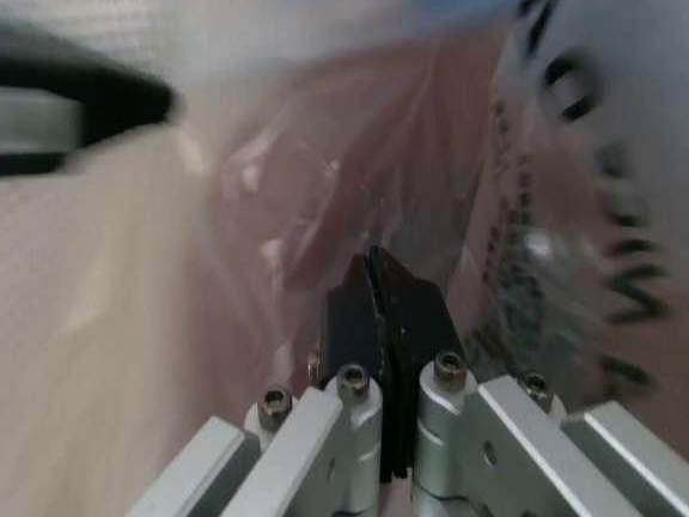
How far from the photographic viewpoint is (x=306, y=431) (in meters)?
0.070

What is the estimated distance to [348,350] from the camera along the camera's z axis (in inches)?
3.82

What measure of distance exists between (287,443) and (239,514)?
0.013 meters

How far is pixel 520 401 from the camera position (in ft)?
0.243

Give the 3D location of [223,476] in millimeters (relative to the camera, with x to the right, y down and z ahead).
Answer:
(-22, 30, 68)

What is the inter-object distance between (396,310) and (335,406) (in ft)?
0.129

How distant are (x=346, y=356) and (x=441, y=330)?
2.7 centimetres

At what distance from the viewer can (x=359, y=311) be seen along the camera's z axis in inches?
4.31

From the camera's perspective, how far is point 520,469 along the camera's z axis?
0.067 meters

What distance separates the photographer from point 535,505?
0.065 meters

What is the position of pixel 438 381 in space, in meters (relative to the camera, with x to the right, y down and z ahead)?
(0.021, 0.021, 0.087)

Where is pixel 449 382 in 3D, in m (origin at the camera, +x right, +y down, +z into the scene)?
(0.023, 0.021, 0.086)

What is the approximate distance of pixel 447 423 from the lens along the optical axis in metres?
0.085

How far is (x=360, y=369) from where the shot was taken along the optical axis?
8.6 centimetres

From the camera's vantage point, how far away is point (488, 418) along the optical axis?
75mm
